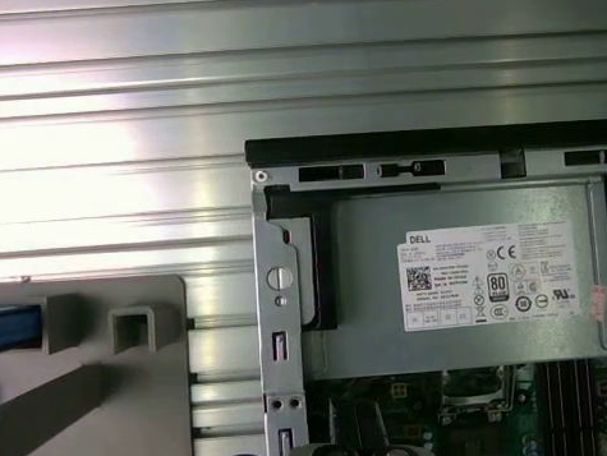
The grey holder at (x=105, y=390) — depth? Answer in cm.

36.6 cm

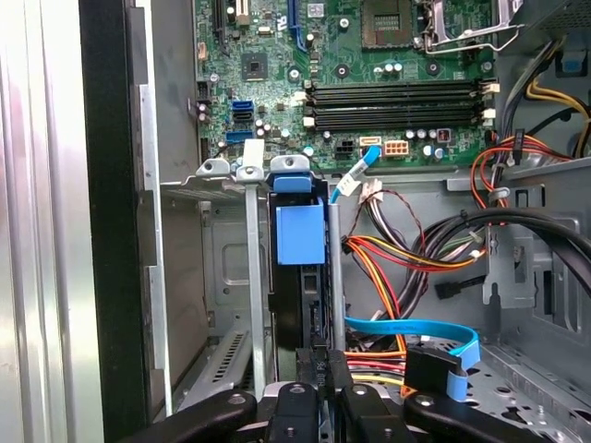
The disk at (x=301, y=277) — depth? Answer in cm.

16.7 cm

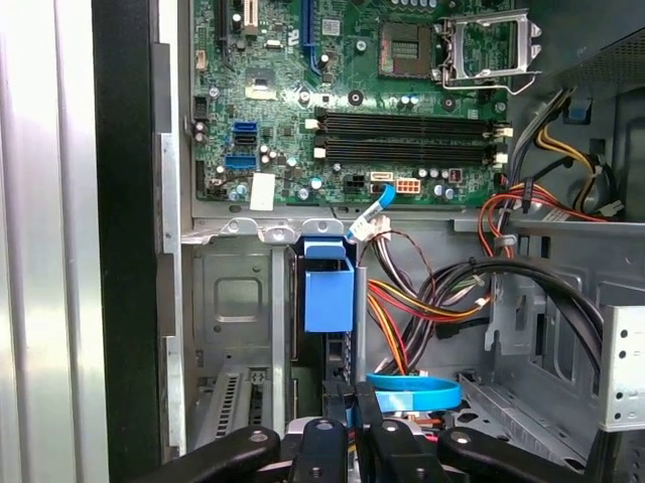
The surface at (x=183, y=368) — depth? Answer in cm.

15.7 cm

